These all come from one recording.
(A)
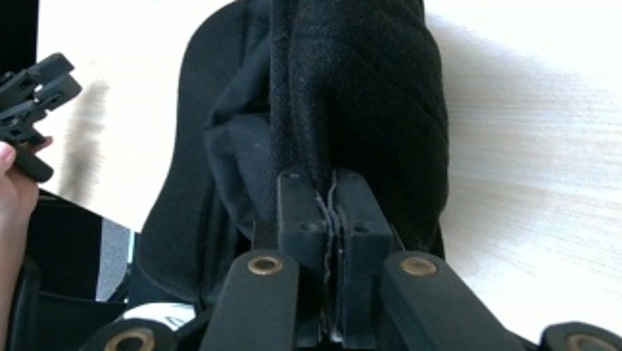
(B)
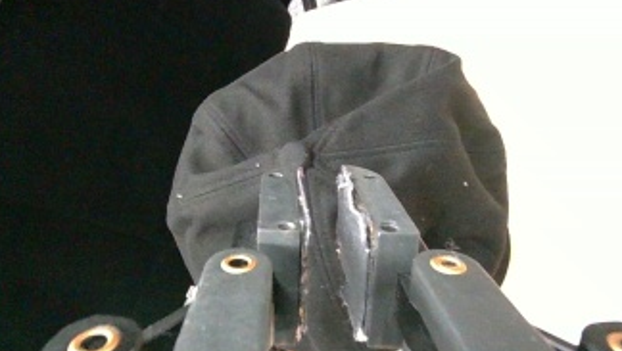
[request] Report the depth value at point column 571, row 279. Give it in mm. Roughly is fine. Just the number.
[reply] 341
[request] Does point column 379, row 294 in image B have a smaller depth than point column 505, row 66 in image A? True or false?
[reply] True.
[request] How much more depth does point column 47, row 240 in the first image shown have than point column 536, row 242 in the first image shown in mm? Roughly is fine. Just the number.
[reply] 1069
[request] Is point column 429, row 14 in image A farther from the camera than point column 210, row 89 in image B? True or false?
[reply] False.
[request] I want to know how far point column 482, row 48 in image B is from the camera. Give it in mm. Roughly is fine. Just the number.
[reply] 478
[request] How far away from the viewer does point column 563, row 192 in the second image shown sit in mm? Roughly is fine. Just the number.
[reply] 368
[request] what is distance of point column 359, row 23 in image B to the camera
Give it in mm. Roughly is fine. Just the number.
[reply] 638
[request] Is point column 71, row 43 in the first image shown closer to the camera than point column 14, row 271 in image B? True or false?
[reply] True.
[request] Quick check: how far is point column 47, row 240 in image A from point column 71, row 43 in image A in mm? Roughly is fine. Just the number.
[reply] 1026
